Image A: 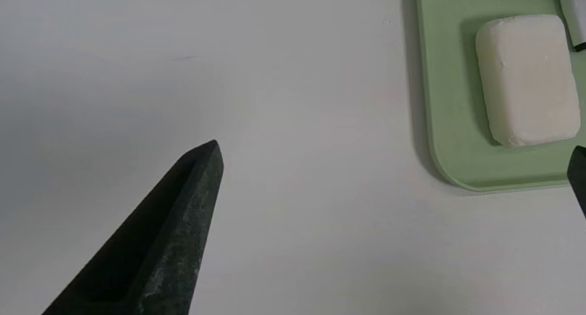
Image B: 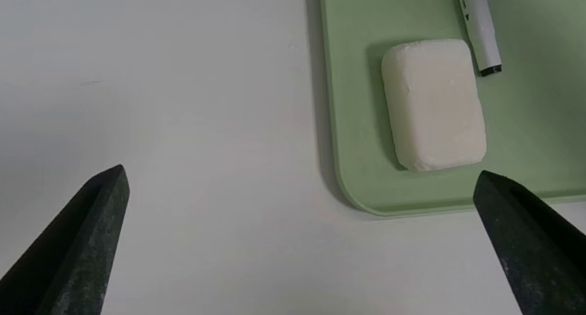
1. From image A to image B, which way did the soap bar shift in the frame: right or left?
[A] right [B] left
B
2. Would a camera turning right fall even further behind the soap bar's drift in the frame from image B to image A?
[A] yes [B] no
B
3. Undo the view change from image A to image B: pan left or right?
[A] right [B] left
B
